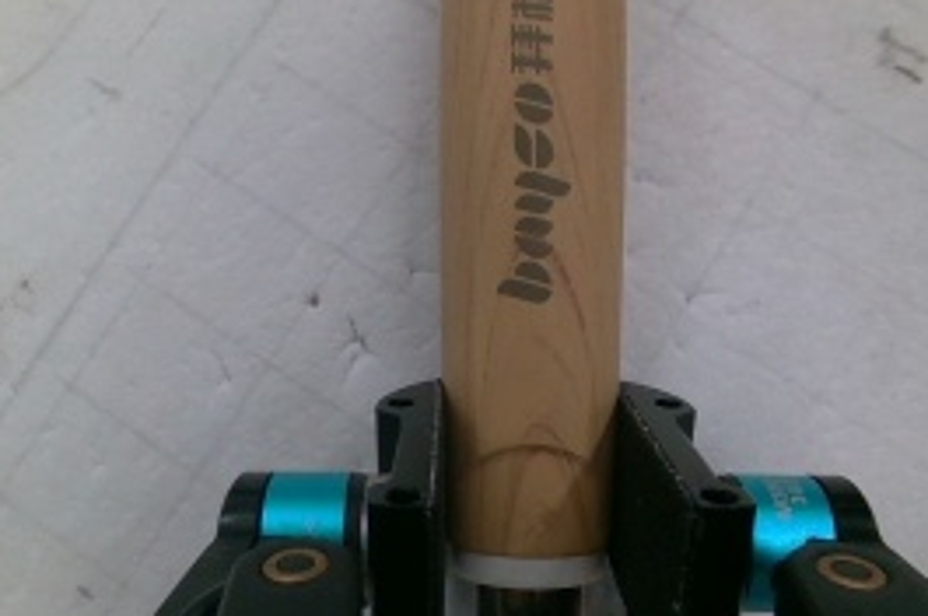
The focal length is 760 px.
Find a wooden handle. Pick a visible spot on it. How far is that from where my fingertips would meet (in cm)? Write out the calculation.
Where the fingertips would meet: pixel (520, 460), depth ≈ 11.4 cm
Wooden handle: pixel (534, 40), depth ≈ 8.2 cm
Ahead = object depth - fingertip depth = 8.2 - 11.4 = -3.2 cm
Right of the fingertips ≈ -0.1 cm
Down from the fingertips ≈ -4.7 cm
Total distance = √(ahead² + right² + down²) = √((-3.2)² + (-0.1)² + (-4.7)²) = 5.7 cm
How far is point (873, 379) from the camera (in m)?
0.11
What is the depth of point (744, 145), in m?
0.12
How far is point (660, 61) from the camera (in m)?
0.12
